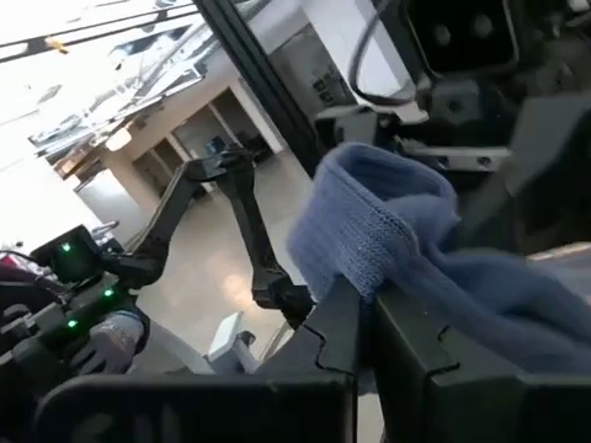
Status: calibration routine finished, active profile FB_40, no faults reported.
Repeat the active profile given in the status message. The active profile is FB_40.
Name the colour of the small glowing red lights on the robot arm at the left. They're green, not red.
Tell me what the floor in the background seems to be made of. Smooth, polished concrete or similar
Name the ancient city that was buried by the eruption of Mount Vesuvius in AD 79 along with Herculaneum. The city was Pompeii.
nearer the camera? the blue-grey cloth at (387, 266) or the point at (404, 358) the point at (404, 358)
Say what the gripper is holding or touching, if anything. The gripper is holding a piece of blue-grey knitted fabric.
